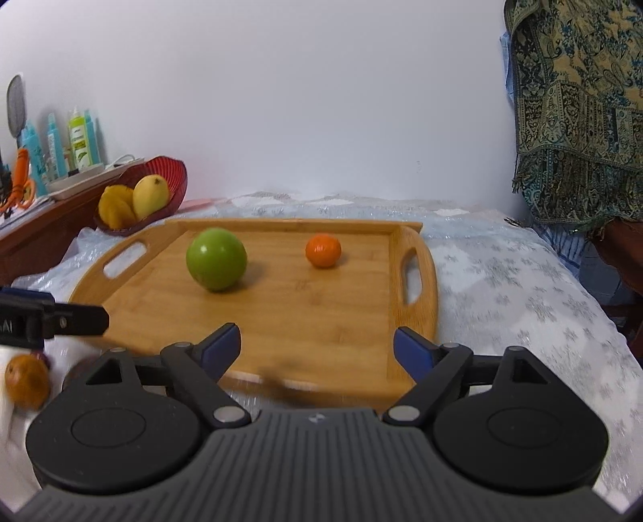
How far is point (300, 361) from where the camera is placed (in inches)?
7.93

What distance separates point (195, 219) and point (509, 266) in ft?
1.433

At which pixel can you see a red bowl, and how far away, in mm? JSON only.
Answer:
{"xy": [176, 176], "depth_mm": 537}

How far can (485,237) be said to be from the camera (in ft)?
1.256

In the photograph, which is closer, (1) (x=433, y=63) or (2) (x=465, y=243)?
(2) (x=465, y=243)

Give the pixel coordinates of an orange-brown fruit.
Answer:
(26, 380)

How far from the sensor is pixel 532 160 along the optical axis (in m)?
0.435

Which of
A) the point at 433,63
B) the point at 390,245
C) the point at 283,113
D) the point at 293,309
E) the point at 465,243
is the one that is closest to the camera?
the point at 293,309

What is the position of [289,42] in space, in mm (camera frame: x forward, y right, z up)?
(522, -63, 461)

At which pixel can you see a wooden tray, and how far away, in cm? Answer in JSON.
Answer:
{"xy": [321, 321], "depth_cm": 23.8}

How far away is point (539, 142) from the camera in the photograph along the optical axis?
41.3 centimetres

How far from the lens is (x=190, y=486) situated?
0.112 feet

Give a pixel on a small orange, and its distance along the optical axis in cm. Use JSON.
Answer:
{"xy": [323, 250], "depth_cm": 29.5}

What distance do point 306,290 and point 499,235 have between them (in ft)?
1.044

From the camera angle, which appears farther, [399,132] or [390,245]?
[399,132]

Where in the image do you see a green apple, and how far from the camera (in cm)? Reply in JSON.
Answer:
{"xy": [216, 259], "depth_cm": 25.7}

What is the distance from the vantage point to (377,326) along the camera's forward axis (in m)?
0.227

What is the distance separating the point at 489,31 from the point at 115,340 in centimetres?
79.2

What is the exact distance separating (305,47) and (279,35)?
0.221 feet

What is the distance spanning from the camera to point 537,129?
16.89 inches

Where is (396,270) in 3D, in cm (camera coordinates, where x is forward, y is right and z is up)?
(28.7, 7.6, -1.3)

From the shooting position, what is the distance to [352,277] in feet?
0.952
